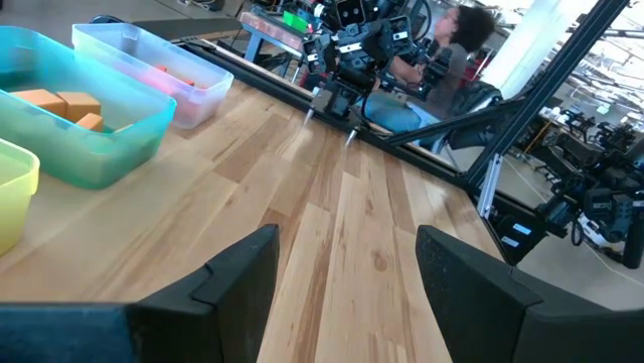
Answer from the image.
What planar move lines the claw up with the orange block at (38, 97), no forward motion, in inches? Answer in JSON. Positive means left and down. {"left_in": 11.6, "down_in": -1.1}
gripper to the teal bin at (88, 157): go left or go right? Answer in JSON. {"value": "left"}
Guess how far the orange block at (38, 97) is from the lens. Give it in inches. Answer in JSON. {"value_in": 12.6}
